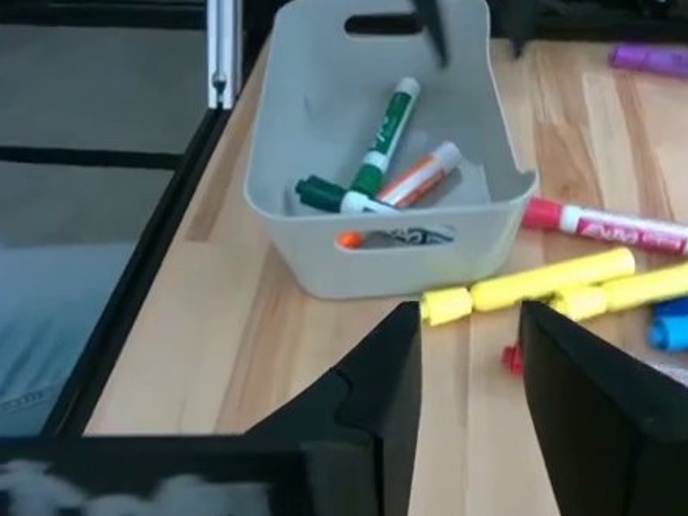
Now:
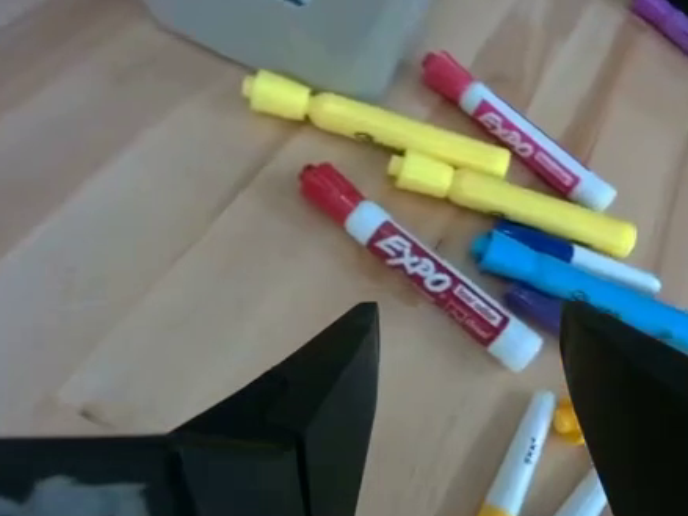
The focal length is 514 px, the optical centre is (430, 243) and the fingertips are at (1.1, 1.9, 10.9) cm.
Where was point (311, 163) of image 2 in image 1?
[507, 346]
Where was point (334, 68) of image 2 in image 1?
[474, 263]
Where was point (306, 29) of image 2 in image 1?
[454, 252]
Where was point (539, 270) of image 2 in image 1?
out of view
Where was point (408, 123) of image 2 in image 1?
[546, 271]
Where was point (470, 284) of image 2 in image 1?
[675, 370]
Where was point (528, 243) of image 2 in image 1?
out of view
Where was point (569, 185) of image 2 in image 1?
[680, 247]
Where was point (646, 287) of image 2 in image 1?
out of view
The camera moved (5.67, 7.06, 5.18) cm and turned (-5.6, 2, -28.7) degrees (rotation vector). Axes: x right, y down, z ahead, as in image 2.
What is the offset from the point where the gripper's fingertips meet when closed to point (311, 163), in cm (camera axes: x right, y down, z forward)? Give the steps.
Match in image 1: (507, 346)
Lens distortion: small
Without the rotation = (507, 346) rotated by (5.6, -2, 28.7) degrees = (443, 316)
Disparity in y = 316 − 163 = 153 px
Pixels from centre = 316 − 243 = 73 px
Depth = (focal length × move down − pixels from centre × move ahead) ÷ disparity = (514 × 7.06 − 73 × 5.18) ÷ 153 = (3628.84 − 378.14) ÷ 153 = 3250.7 ÷ 153 = 21.2 cm
Right of the camera = (x − centre x) × depth ÷ focal length = (311 − 430) × 21.2 ÷ 514 = -4.9 cm
Down from the camera = (y − centre y) × depth ÷ focal length = (163 − 243) × 21.2 ÷ 514 = -3.3 cm
Offset = (right, down, depth) − fingertips = (-4.9, -3.3, 21.2) − (1.1, 1.9, 10.9) = (-6.0, -5.2, 10.3) cm
Between the fingers? no
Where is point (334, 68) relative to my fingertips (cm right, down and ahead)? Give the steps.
Match in image 1: (474, 263)
Lens distortion: small
Without the rotation = (474, 263) rotated by (5.6, -2, 28.7) degrees = (454, 229)
Disparity in y = 229 − 68 = 161 px
Pixels from centre = 229 − 243 = -14 px
Depth = (focal length × move down − pixels from centre × move ahead) ÷ disparity = (514 × 7.06 − (-14) × 5.18) ÷ 161 = (3628.84 − (-72.52)) ÷ 161 = 3701.36 ÷ 161 = 23.0 cm
Right of the camera = (x − centre x) × depth ÷ focal length = (334 − 430) × 23.0 ÷ 514 = -4.3 cm
Down from the camera = (y − centre y) × depth ÷ focal length = (68 − 243) × 23.0 ÷ 514 = -7.8 cm
Offset = (right, down, depth) − fingertips = (-4.3, -7.8, 23.0) − (1.1, 1.9, 10.9) = (-5.4, -9.7, 12.1) cm
Between the fingers? no
